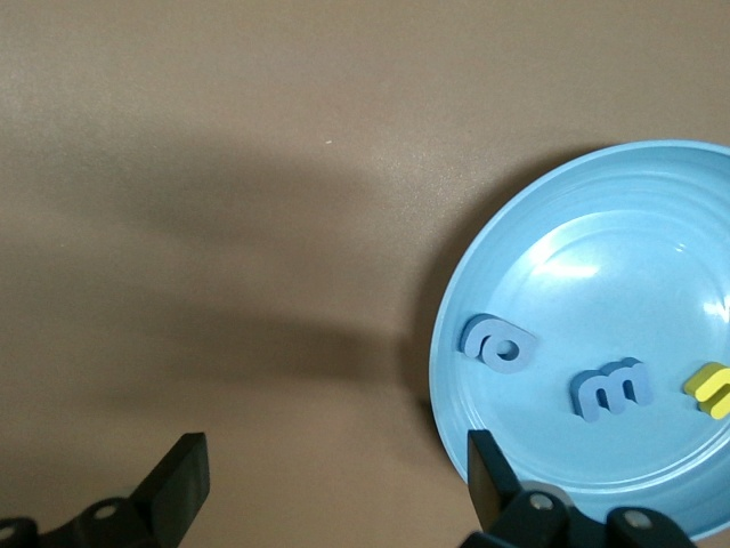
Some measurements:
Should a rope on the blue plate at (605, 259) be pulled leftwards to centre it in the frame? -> Yes
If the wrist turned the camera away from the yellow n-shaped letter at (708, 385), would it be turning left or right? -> Left
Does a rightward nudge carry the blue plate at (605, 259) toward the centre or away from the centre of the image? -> Away from the centre
